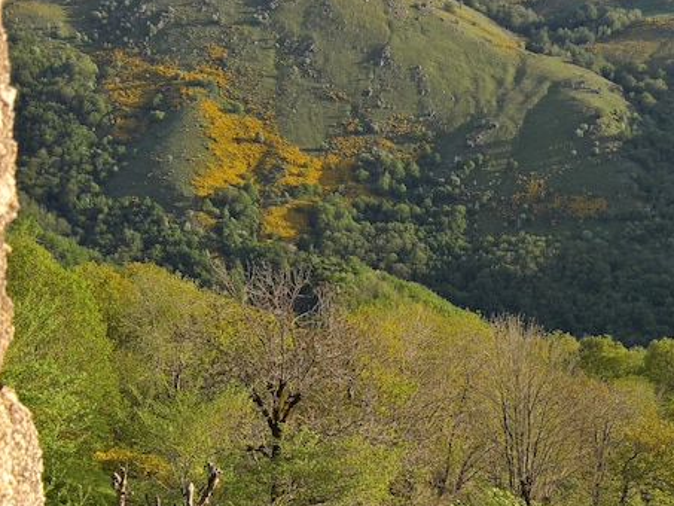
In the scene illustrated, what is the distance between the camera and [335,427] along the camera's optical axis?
24.0 m

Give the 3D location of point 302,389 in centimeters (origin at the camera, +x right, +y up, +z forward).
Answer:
(-74, -306, 2418)

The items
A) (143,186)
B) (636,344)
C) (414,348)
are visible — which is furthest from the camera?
(143,186)

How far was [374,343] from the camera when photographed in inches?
1131

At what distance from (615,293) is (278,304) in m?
42.0

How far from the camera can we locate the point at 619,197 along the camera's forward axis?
236ft

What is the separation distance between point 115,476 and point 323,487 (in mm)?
4144

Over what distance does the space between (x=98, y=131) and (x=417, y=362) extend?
1928 inches

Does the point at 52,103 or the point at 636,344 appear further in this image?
the point at 52,103

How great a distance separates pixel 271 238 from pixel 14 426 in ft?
220

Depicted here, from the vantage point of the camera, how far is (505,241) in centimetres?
6978

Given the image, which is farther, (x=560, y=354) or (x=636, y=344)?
(x=636, y=344)

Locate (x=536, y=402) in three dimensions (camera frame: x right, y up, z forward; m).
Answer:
(5.89, -4.41, 31.20)

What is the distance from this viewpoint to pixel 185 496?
2188 centimetres

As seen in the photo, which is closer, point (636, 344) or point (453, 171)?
point (636, 344)

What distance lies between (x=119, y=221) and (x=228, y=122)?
15.3 meters

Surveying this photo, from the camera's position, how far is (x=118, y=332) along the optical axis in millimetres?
30754

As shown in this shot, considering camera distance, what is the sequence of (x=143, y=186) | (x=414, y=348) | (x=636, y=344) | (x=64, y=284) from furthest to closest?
(x=143, y=186) → (x=636, y=344) → (x=414, y=348) → (x=64, y=284)

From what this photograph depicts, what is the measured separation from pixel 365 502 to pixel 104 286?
13275 mm

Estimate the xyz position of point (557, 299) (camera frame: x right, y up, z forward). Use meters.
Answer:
(13.41, -2.86, 64.40)

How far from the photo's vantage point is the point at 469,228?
239 feet

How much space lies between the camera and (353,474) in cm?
2205

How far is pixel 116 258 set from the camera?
62.5 metres
